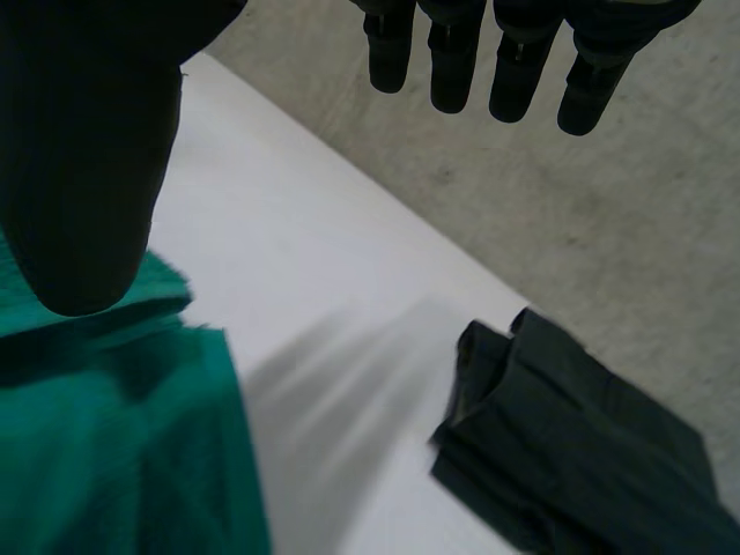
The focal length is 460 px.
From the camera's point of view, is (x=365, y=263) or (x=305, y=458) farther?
(x=365, y=263)

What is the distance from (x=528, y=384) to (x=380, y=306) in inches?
6.50

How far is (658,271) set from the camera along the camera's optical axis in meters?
0.599

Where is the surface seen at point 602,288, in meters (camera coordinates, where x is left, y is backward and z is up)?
(-0.330, -0.631, -0.020)

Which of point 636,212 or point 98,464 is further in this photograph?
point 636,212

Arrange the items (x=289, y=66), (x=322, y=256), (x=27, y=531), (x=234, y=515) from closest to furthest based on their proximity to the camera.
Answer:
(x=27, y=531), (x=234, y=515), (x=322, y=256), (x=289, y=66)

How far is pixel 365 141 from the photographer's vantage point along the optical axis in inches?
28.24

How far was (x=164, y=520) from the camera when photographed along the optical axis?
0.579 feet

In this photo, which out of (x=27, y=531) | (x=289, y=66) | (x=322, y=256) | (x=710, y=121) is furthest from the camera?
(x=289, y=66)

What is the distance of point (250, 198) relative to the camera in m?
0.437

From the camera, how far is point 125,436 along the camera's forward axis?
17.7 cm

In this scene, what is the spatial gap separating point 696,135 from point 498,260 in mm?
284

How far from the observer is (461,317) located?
1.606 feet

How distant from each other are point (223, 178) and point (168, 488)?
12.39 inches

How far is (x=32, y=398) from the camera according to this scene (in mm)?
186

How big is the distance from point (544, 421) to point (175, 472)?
19.4 cm

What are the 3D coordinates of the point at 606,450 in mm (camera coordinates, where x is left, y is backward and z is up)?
(-140, -263, -103)

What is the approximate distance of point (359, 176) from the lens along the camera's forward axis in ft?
2.304

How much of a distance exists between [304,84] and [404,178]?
225 mm

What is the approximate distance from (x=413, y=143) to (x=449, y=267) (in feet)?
0.696

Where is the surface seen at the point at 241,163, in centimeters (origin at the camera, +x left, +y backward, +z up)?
(13.4, -48.7, 11.8)

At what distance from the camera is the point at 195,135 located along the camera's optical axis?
47.9 cm
